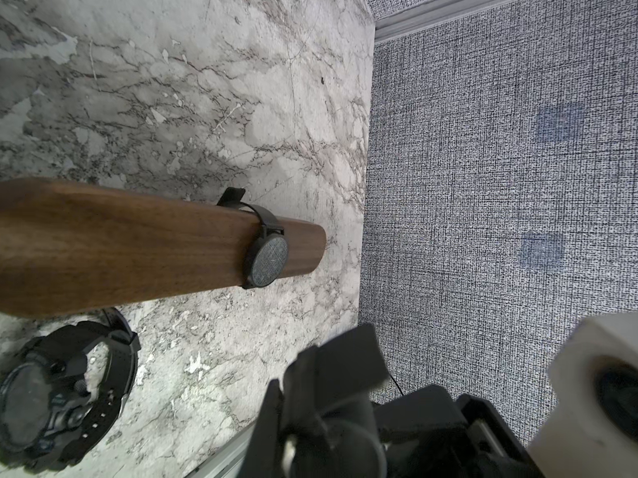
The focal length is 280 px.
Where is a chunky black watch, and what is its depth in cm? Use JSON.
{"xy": [48, 425], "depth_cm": 12.9}
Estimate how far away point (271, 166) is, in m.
0.338
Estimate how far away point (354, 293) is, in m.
0.630
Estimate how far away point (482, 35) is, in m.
0.594
